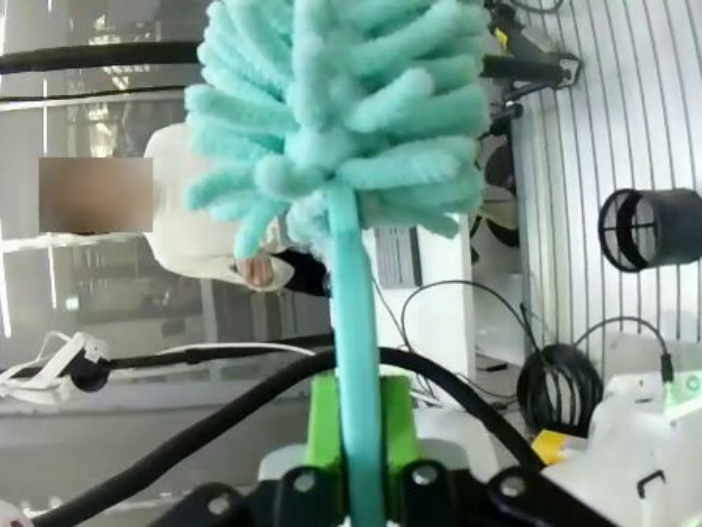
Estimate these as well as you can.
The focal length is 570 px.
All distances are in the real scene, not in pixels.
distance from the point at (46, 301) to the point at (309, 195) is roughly 2.468m
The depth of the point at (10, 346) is 2.144m.
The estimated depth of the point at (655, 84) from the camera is 0.537m.
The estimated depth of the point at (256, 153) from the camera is 0.139m.
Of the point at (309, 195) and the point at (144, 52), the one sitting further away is the point at (144, 52).
